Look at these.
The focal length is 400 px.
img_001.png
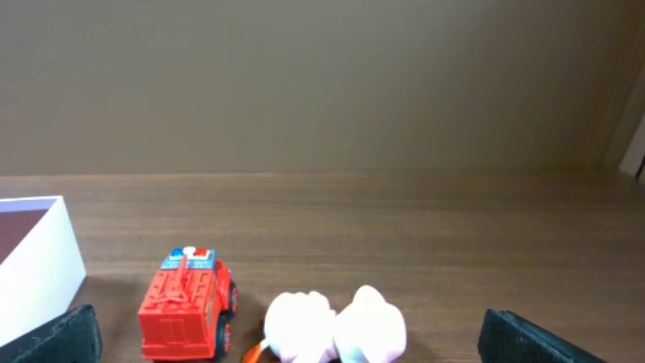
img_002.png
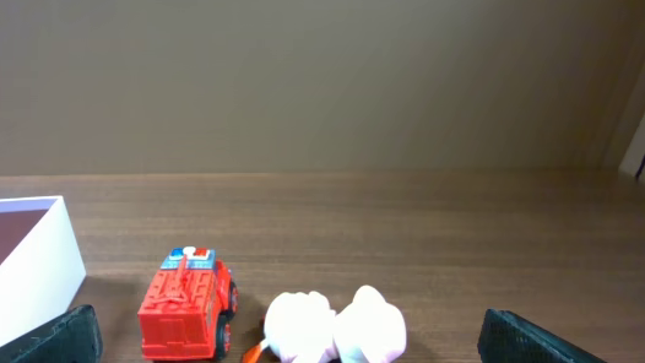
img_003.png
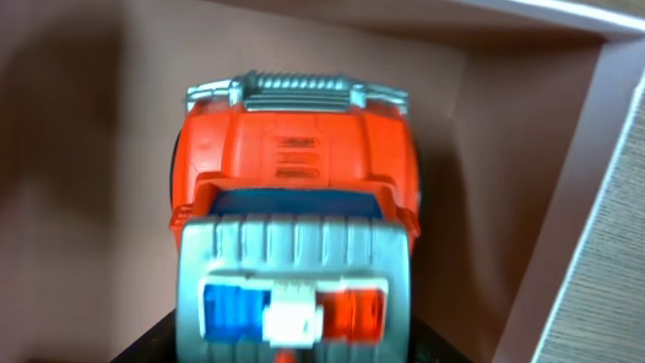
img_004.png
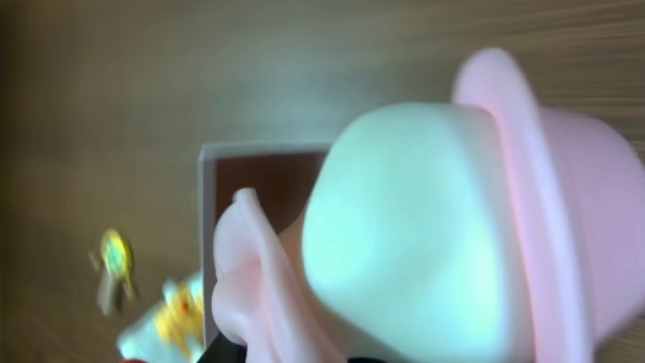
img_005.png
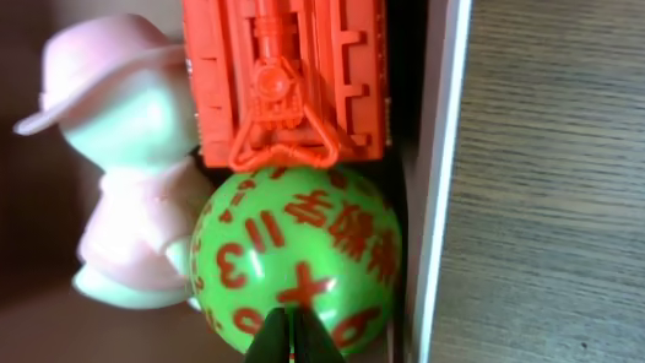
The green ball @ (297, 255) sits 9.8cm from the camera.
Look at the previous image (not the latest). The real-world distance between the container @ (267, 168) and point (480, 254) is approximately 21.5cm.
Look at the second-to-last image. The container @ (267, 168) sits 27.3cm from the camera.
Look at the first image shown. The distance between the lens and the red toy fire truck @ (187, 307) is 26.7cm.
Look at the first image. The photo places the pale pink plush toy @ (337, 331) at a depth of 29.4cm.
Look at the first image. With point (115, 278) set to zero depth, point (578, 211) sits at 15.6cm.
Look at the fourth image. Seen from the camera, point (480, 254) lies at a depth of 6.8cm.
